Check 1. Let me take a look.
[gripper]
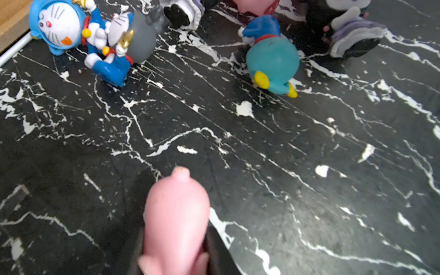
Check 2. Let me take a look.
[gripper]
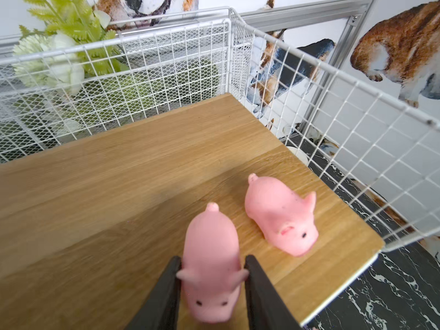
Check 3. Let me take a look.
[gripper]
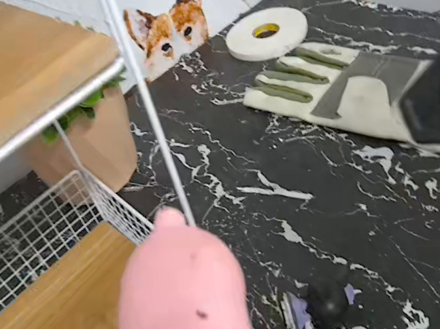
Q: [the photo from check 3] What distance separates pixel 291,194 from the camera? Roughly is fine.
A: Approximately 469 mm.
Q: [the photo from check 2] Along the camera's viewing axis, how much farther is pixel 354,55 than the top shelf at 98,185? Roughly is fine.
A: Approximately 431 mm.
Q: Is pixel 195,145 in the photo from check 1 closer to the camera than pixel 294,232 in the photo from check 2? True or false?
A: False.
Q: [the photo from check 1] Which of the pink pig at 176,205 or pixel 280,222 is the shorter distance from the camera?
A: The pink pig at 176,205.
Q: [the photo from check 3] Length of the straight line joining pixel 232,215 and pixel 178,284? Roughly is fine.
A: Approximately 370 mm.
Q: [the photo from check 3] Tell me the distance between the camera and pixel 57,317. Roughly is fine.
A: Approximately 413 mm.
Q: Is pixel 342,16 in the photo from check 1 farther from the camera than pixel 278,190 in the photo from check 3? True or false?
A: False.
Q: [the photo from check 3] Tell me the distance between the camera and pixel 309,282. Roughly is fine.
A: Approximately 395 mm.
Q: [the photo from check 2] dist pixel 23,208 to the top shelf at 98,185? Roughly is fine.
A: Approximately 48 mm.
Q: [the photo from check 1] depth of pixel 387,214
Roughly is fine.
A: Approximately 139 mm.
